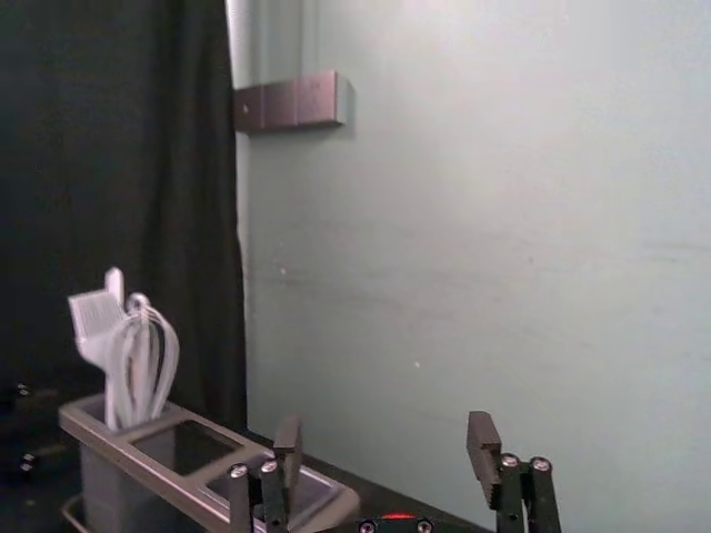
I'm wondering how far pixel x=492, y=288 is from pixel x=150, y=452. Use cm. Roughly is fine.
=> It's about 56 cm.
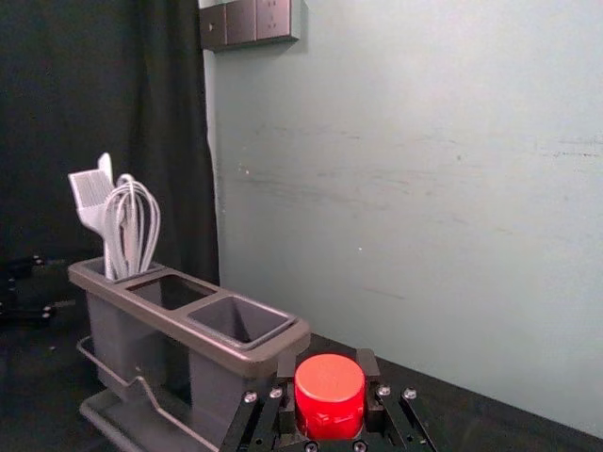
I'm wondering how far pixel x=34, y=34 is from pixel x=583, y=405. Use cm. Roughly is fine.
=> It's about 121 cm.
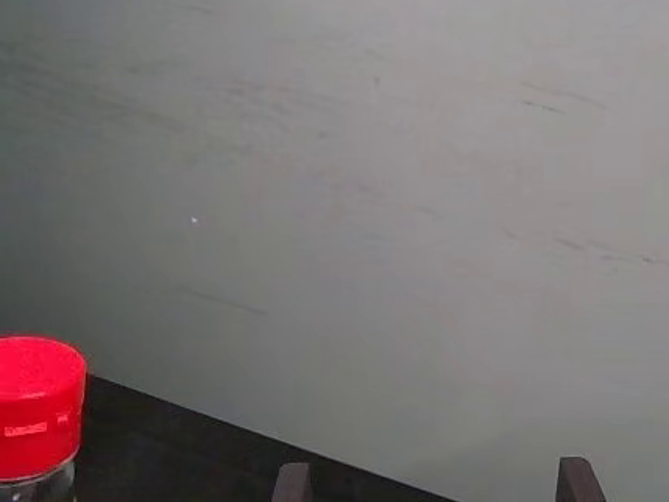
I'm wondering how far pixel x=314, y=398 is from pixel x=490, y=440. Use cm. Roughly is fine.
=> It's about 22 cm.
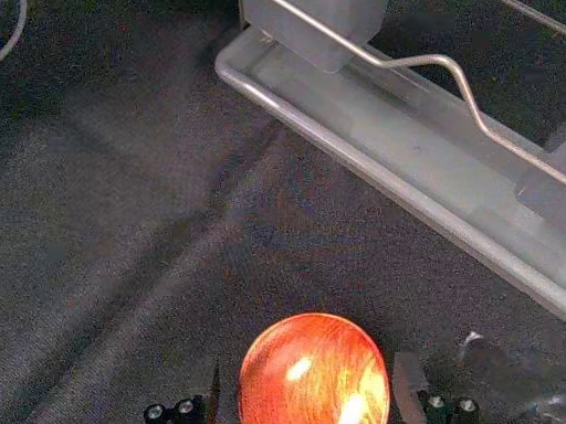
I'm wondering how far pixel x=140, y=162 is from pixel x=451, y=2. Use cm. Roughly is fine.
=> It's about 22 cm.
